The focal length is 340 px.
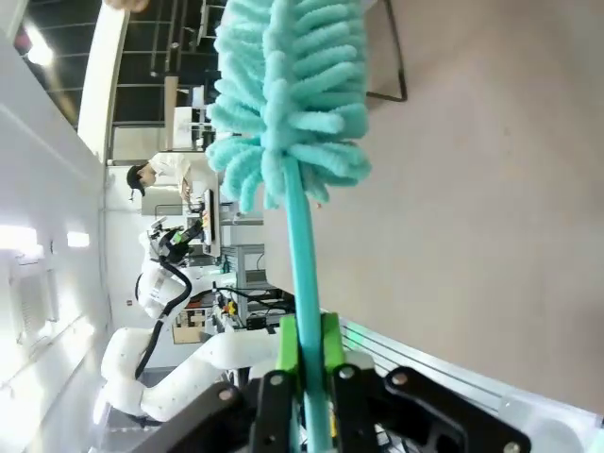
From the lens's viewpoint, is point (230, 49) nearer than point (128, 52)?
Yes

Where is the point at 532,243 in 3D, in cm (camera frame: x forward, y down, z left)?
(29.5, 0.6, -24.3)

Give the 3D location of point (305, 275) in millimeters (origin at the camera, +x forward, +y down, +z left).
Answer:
(139, 15, -4)

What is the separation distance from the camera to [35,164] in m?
3.004

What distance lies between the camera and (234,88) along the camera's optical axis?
15.3 centimetres

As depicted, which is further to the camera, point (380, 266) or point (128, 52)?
point (128, 52)

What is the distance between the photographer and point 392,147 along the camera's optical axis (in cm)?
55.3

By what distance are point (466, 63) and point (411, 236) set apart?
273 mm

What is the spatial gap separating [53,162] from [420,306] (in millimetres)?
4583

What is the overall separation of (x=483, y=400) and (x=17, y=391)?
132.02 inches

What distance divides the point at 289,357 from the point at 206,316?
437.8 cm

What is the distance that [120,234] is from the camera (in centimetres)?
599.8

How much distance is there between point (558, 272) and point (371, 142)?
43.8 cm

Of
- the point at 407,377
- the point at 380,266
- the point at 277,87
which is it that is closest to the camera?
the point at 407,377

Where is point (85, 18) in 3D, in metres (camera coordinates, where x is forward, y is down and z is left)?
(4.304, -3.826, 3.679)

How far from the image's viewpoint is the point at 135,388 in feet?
2.926

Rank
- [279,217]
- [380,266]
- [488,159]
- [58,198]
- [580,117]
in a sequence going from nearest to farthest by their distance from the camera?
[580,117], [488,159], [380,266], [279,217], [58,198]

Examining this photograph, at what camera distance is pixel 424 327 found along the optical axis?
0.485 meters

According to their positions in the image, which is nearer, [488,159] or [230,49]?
[230,49]

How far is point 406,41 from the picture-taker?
0.467 metres

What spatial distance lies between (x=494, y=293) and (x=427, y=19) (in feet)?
1.287

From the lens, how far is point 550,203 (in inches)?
10.64

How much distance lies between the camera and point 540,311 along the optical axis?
0.280 m
